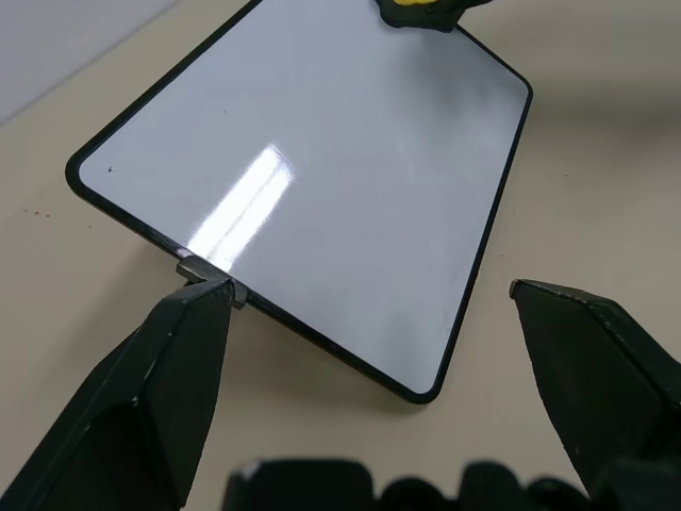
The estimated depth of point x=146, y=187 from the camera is 0.182 metres.
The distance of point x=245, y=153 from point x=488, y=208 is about 0.156 metres.
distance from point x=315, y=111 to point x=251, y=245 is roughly 0.093 metres
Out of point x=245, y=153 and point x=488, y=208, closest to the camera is point x=245, y=153.
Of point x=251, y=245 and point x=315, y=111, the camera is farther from point x=315, y=111.
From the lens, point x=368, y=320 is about 0.206 metres away.
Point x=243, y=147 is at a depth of 0.209 metres.
